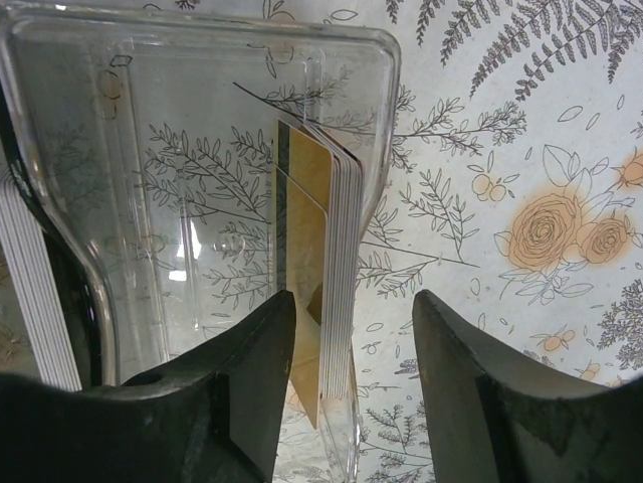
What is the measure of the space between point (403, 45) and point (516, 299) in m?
0.14

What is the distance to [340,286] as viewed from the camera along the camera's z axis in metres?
0.13

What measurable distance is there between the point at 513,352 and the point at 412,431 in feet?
0.62

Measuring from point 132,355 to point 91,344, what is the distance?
73mm

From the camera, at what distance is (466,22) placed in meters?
0.16

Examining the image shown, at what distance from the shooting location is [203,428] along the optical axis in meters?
0.06

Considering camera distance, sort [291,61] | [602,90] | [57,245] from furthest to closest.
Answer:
[602,90], [291,61], [57,245]

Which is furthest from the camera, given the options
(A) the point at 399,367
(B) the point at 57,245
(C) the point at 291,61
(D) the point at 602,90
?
(A) the point at 399,367

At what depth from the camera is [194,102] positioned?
6.15 inches

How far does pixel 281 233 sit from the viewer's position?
0.18m

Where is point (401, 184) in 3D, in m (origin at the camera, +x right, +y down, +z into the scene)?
(0.035, -0.024, 0.185)

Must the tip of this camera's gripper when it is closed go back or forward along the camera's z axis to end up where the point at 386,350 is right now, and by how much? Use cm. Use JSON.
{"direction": "forward", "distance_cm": 7.4}

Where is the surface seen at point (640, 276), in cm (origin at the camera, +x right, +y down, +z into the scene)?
(18.5, 2.0, 23.6)

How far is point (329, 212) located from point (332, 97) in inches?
2.48

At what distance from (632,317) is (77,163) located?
0.983ft

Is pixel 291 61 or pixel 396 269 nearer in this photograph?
pixel 291 61

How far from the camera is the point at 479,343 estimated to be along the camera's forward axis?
9.2cm

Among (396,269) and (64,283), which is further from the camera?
(396,269)

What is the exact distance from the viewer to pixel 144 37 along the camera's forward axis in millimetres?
145

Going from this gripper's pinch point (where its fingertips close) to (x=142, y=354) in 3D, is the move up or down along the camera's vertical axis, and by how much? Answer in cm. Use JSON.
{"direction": "down", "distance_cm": 3.0}

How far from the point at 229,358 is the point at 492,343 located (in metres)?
0.06

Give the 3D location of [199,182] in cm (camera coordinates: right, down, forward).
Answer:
(-4.6, -2.2, 16.8)

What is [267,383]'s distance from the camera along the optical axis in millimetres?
103

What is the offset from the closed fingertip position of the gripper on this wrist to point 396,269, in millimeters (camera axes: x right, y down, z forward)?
(24, -7, 54)

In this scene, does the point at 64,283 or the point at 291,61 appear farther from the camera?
the point at 291,61

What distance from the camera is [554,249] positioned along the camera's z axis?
21.5 centimetres

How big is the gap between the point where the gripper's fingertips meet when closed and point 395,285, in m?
0.06
